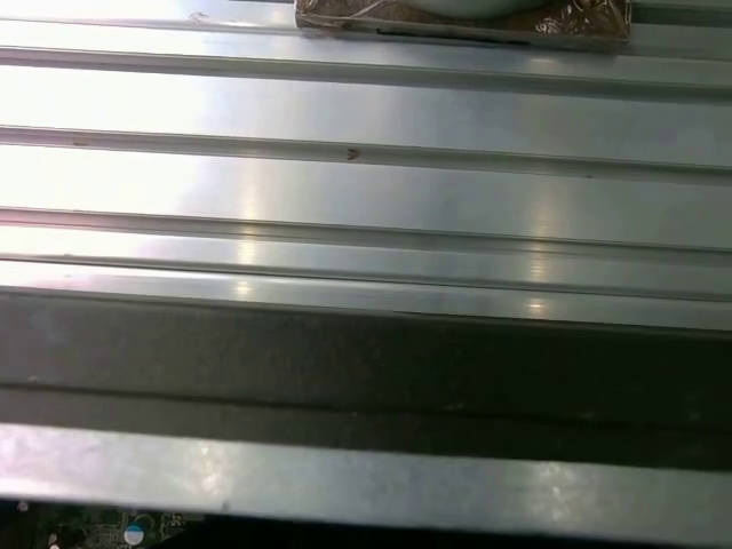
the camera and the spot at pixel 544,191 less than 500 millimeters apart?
Yes.
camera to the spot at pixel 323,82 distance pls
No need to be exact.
Roughly 221 millimeters from the viewpoint.
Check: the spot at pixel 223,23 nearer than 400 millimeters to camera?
Yes.
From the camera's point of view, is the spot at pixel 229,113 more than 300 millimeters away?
No.
